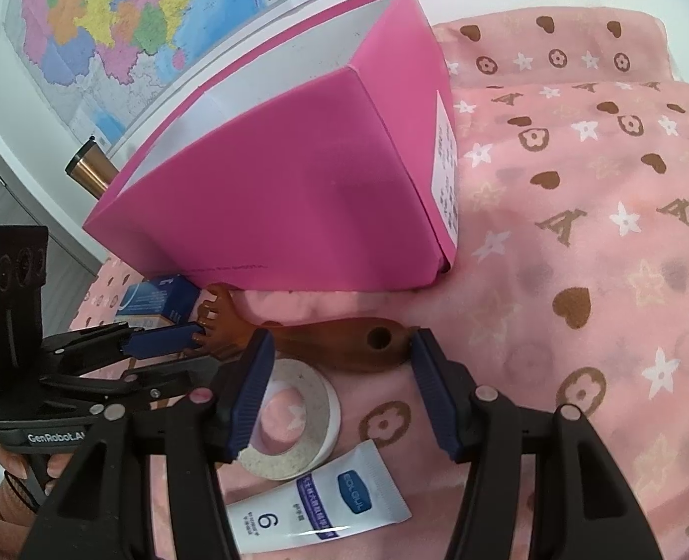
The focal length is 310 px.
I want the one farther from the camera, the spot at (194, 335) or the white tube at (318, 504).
spot at (194, 335)
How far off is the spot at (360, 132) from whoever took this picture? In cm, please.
7.4
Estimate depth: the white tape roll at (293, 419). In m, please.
0.132
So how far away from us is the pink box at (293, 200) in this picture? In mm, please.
105
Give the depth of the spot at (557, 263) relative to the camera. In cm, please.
10.9
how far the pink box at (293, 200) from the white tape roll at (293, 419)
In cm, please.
9.8
